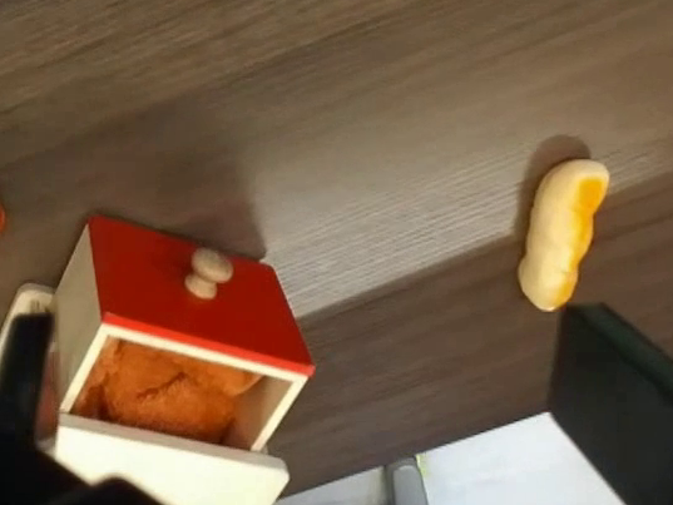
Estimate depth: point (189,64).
The z-distance from the camera to point (189,64) is 45.8 cm.
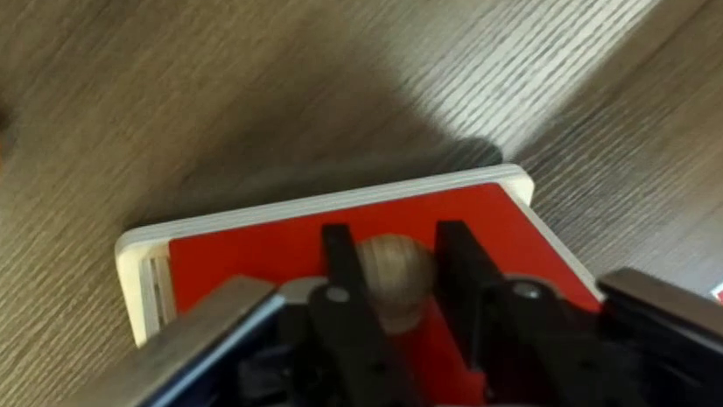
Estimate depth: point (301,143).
The z-distance from the camera to point (301,143) is 21.3 cm.
